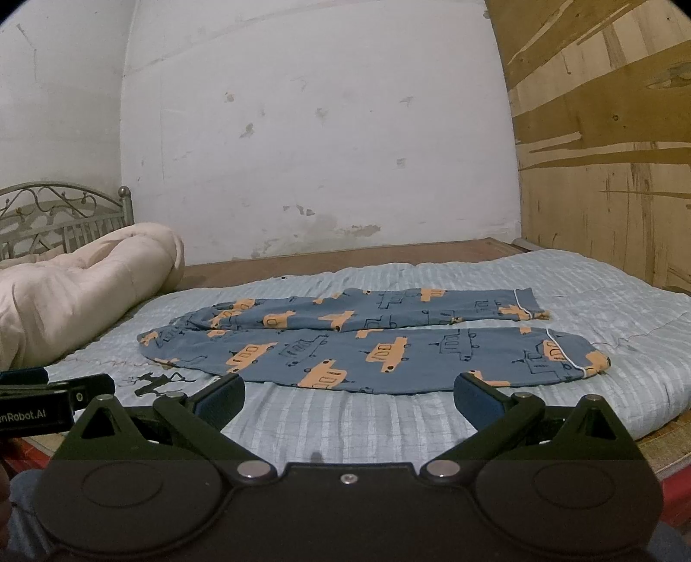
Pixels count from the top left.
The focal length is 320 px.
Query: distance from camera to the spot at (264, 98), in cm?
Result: 142.0 centimeters.
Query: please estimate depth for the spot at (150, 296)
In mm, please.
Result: The spot at (150, 296) sits about 851 millimeters away.
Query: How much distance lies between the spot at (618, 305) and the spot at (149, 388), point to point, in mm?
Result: I'd say 663 millimeters.
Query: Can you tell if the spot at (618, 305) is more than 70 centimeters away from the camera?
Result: no
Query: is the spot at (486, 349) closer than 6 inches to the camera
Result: no
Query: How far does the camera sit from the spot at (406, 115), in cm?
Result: It's about 137.8 centimeters away.
